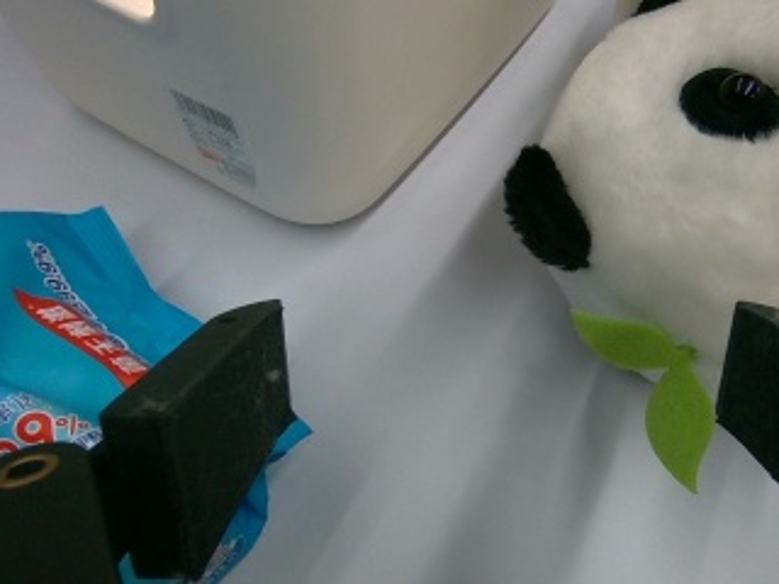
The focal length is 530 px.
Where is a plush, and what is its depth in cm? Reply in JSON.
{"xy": [743, 171], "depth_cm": 12.4}
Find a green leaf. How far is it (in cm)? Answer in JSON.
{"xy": [682, 410], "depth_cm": 14.0}
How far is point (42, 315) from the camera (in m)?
0.13
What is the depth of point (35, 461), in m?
0.06
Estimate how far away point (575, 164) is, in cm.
15.0
